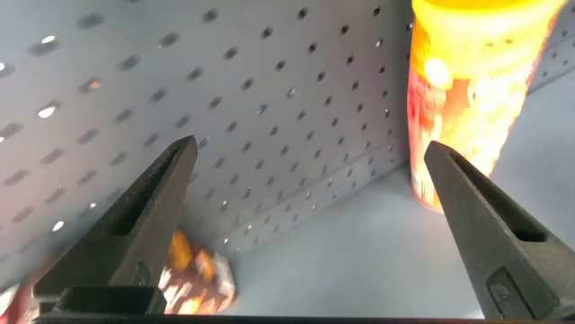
The estimated depth of the spot at column 511, row 229 from the camera is 8.2 cm.
In camera coordinates, the spot at column 183, row 171 has a depth of 11.4 cm.
From the lens, the spot at column 45, row 14 is about 13.1 cm away.
Taking depth into account, the spot at column 508, row 207 and the spot at column 505, row 298 are 2.6 cm apart.
